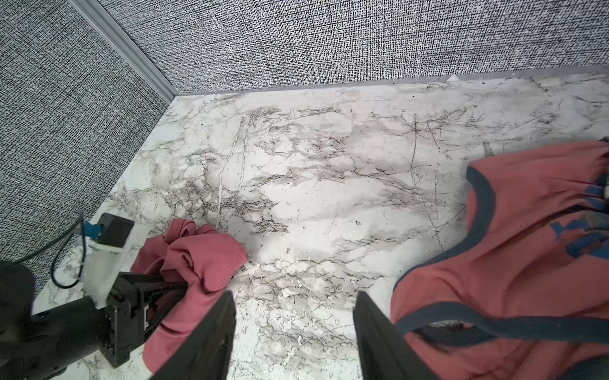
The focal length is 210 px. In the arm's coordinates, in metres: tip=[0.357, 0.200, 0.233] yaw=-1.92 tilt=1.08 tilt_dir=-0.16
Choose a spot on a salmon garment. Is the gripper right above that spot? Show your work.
Salmon garment: at (511, 246)
Going straight down, the gripper lands at: (350, 322)
Error right in the image: about 0.169 m
Error up in the image: about 0.054 m
Image right, in the arm's axes = (cos(yaw), sin(yaw)) = (cos(-1.92), sin(-1.92)) = (-0.342, -0.940)
Image up, in the arm's axes = (-sin(yaw), cos(yaw)) = (0.940, -0.342)
Move = error right * image right + error up * image up = 0.169 * (-0.342, -0.940) + 0.054 * (0.940, -0.342) = (-0.007, -0.177) m
New position = tip + move = (0.357, 0.200) + (-0.007, -0.177) = (0.350, 0.023) m
Distance to move = sqrt((-0.007)^2 + (-0.177)^2) = 0.177 m
Lined up (within 0.02 m)? 0.177 >= 0.02, so no
